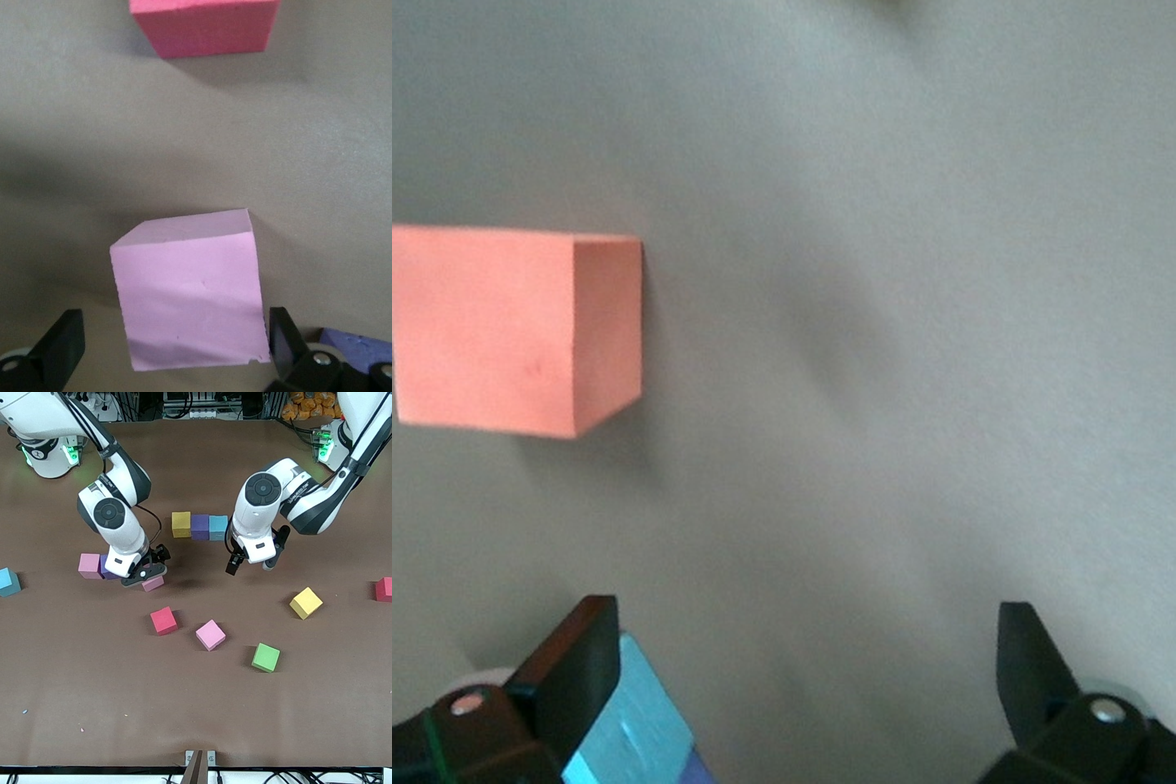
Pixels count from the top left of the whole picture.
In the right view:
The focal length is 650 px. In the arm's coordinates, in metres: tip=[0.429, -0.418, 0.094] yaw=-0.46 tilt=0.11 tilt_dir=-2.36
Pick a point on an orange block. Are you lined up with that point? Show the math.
Orange block: pixel (511, 330)
Going straight down, the gripper lands at: (833, 496)
Gap right in the picture ≈ -0.093 m
Gap up in the picture ≈ 0.075 m
Picture right, in the arm's axes = (cos(yaw), sin(yaw)) = (cos(-0.46), sin(-0.46)) = (0.896, -0.444)
Picture up, in the arm's axes = (-sin(yaw), cos(yaw)) = (0.444, 0.896)
Move = gap right × picture right + gap up × picture up = -0.093 × (0.896, -0.444) + 0.075 × (0.444, 0.896) = (-0.050, 0.108) m
Target = tip + move = (0.429, -0.418) + (-0.050, 0.108) = (0.379, -0.310) m
Length of the move = √((-0.050)² + 0.108²) = 0.119 m
Lined up (within 0.02 m)? 0.119 ≥ 0.02, so no
